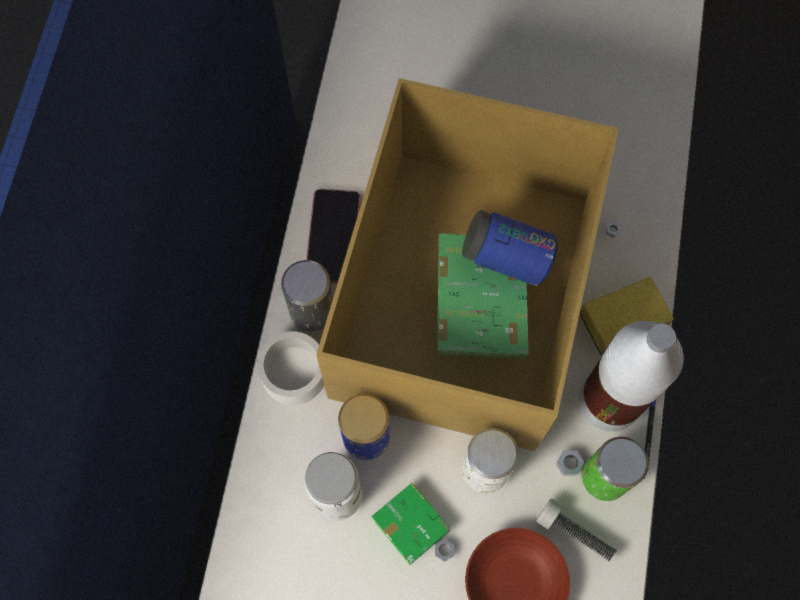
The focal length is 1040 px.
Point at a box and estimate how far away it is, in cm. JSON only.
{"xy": [411, 523], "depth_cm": 139.0}
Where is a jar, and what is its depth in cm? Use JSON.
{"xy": [333, 486], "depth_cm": 128.1}
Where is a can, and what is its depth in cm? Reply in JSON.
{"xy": [364, 426], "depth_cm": 133.8}
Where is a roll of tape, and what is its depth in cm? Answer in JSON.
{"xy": [272, 351], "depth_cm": 147.0}
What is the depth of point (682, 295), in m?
2.351
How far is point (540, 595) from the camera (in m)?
1.383
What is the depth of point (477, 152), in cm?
152.1
